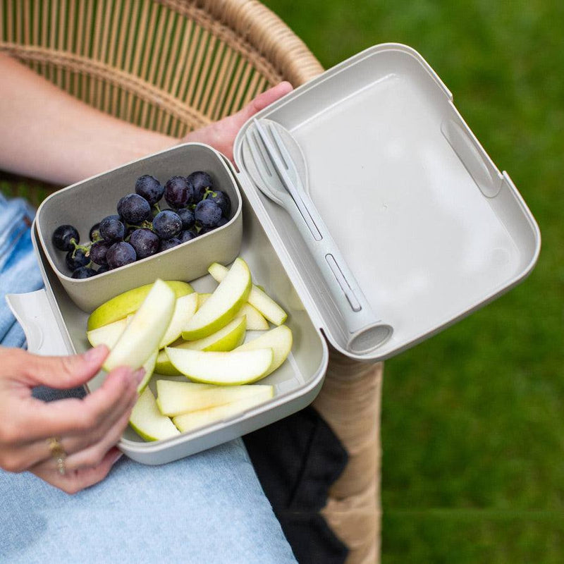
what depth is the lunch box at (367, 209) at
(Unit: inches)
Around 24.9 inches.
What's the depth to the gold ring at (58, 453)? (Unit: inches)
The camera is 21.5 inches from the gold ring at (58, 453).
Give me the depth of the plastic fork at (313, 230). (Unit: inches)
Looks like 24.1 inches.
Along the viewing direction, how far away is the bunch of grapes at (146, 224)? (Unit: inches)
The depth is 24.3 inches.
